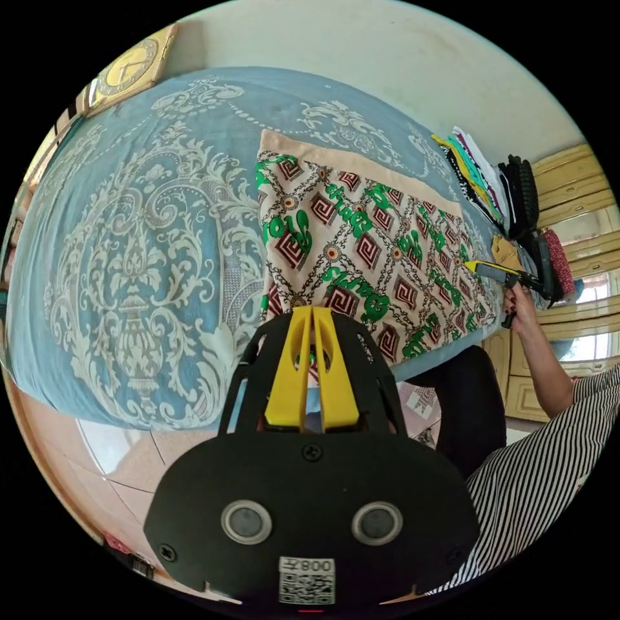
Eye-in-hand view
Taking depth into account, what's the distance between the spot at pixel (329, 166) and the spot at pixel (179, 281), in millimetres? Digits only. 342
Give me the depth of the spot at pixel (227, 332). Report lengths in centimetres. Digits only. 22.2
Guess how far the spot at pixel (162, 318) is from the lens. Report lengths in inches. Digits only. 7.6
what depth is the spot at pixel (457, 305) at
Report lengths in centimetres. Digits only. 37.0
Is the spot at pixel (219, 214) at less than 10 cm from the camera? No.
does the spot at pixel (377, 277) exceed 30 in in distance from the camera No.
